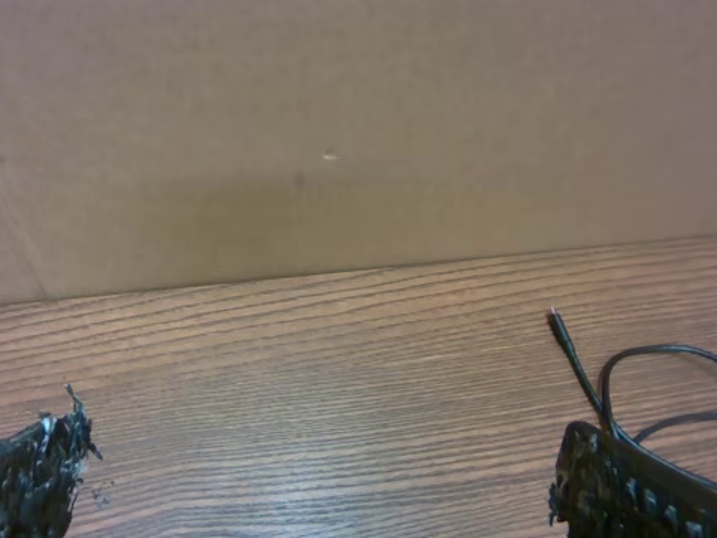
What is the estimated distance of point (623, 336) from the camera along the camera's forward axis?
0.381 meters

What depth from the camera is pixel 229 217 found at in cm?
32.0

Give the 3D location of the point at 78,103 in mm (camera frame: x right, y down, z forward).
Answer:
(-144, -85, 237)

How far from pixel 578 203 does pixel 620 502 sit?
353 mm

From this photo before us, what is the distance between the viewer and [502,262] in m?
0.413

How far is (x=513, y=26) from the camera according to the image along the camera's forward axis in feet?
0.878

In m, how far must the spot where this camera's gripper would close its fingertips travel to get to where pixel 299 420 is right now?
0.223

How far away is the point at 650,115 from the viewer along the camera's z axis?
1.127 feet

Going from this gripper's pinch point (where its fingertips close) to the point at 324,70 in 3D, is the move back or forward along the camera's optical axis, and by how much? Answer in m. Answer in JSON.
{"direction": "forward", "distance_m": 0.165}

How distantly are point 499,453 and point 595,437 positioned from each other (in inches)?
9.62

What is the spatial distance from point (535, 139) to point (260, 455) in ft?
0.891

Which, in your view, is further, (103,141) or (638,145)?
(638,145)

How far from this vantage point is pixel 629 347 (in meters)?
0.375

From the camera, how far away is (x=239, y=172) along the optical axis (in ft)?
0.967

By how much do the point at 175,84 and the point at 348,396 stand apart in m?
0.215

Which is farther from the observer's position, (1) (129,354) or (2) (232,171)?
(1) (129,354)

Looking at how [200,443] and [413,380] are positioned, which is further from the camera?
[413,380]

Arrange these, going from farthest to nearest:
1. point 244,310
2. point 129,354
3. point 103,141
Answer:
point 244,310, point 129,354, point 103,141

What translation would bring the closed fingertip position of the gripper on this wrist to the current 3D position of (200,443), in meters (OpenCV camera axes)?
(-0.089, 0.072, 0.195)

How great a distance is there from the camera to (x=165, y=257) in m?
0.332

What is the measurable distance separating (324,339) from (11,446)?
27.6cm

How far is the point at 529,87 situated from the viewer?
30.2cm

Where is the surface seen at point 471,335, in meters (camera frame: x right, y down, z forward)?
(0.082, 0.049, 0.364)

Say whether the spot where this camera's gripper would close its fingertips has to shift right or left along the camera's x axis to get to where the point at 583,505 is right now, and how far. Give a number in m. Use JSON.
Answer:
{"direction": "right", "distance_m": 0.047}

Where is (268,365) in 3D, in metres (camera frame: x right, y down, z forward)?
(-0.062, 0.066, 0.328)

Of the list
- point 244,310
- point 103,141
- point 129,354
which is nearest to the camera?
point 103,141

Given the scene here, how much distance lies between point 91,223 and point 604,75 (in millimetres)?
333
